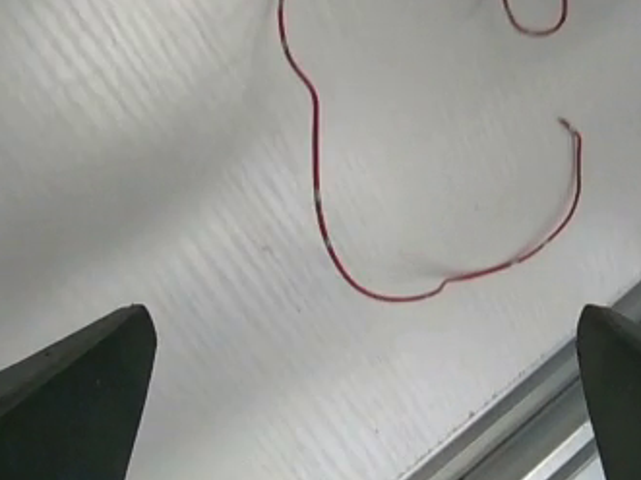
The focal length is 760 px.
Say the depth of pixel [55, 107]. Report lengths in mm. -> 204 millimeters
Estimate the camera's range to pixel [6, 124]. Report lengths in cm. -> 20.1 centimeters
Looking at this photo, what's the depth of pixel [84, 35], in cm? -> 20.2 centimeters
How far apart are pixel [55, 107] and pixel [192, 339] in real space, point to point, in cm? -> 7.9 centimeters
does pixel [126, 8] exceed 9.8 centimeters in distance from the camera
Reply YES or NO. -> YES
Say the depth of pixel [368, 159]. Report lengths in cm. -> 24.2 centimeters
